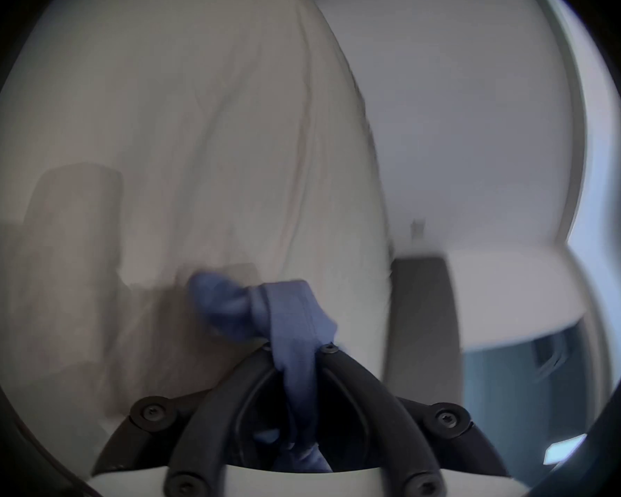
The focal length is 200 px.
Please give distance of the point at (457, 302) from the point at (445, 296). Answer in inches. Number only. 4.6
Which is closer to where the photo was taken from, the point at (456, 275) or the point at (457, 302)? point at (457, 302)
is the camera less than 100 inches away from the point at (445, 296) yes
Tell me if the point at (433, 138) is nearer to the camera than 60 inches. yes
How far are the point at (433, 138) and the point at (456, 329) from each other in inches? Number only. 48.4
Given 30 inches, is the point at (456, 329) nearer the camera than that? no
